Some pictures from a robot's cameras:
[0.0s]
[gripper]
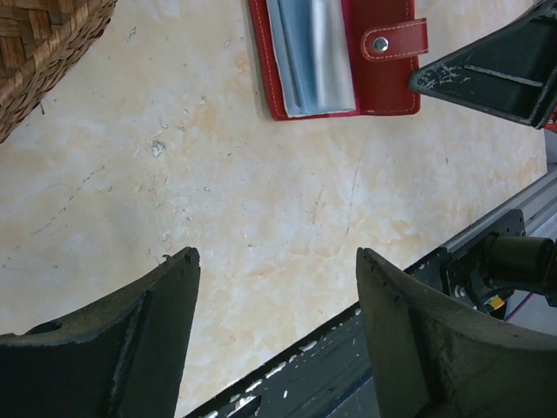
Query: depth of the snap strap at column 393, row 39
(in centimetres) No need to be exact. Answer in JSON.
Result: {"value_cm": 24}
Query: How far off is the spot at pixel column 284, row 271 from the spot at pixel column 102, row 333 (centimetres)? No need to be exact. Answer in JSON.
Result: {"value_cm": 21}
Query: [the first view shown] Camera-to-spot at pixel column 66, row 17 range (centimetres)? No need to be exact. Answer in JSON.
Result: {"value_cm": 12}
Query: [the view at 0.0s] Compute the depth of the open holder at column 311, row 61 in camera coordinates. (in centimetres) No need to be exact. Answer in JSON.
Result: {"value_cm": 24}
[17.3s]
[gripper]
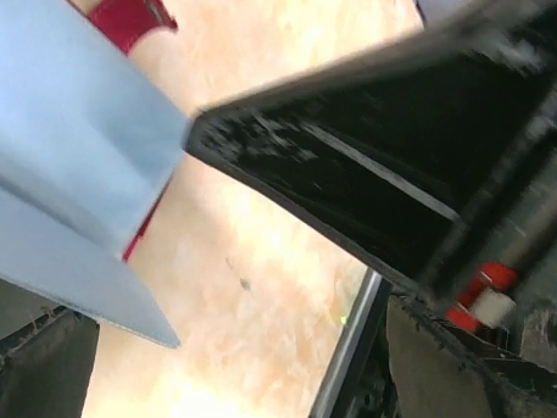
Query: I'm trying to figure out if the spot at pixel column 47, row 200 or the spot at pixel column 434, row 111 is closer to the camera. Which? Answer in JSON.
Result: {"value": "spot at pixel column 434, row 111"}
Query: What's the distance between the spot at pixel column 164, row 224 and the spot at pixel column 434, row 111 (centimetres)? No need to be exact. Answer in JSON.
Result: {"value_cm": 13}
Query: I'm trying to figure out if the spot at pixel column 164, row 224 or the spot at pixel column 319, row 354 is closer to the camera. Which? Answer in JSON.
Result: {"value": "spot at pixel column 164, row 224"}
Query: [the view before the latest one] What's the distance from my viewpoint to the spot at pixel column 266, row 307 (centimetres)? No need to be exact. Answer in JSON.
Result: {"value_cm": 27}
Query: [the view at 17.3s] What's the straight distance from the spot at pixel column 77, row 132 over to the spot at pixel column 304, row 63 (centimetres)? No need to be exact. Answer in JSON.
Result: {"value_cm": 16}
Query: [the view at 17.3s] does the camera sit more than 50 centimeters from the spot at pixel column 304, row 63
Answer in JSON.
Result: {"value": false}
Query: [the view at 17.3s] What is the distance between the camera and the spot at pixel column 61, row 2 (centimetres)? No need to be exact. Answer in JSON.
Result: {"value_cm": 18}
